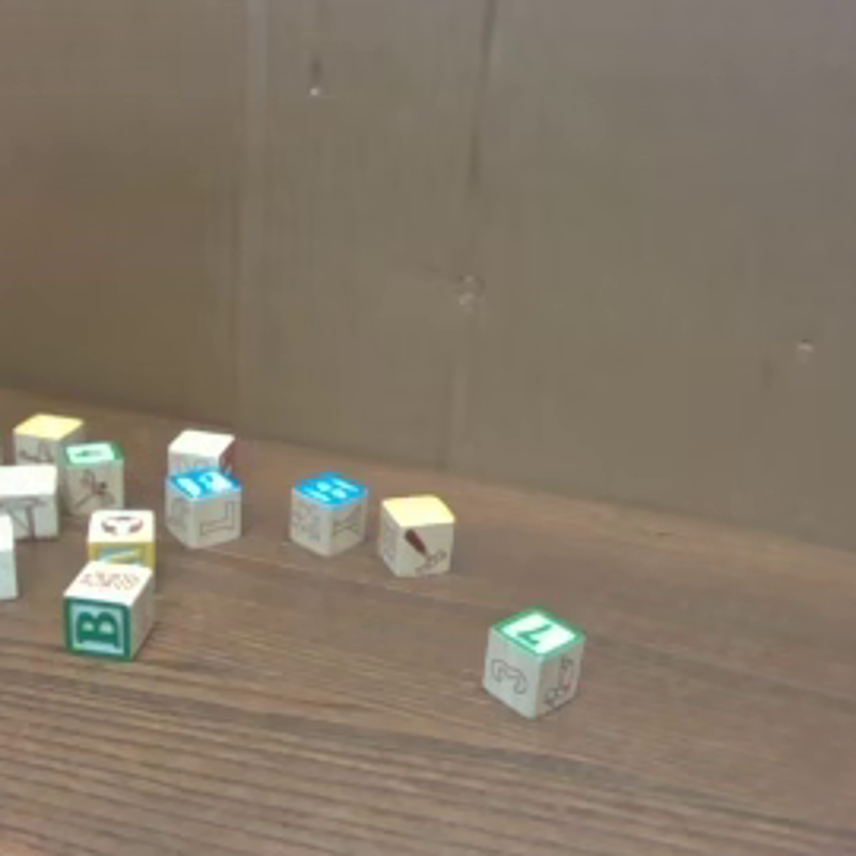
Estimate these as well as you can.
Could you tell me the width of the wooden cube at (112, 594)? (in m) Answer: About 0.037 meters.
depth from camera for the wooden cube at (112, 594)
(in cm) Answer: The camera is 43.6 centimeters from the wooden cube at (112, 594).
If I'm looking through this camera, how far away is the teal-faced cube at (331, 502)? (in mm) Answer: Depth: 530 millimeters.
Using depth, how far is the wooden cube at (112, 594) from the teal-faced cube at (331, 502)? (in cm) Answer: I'd say 13.5 centimeters.
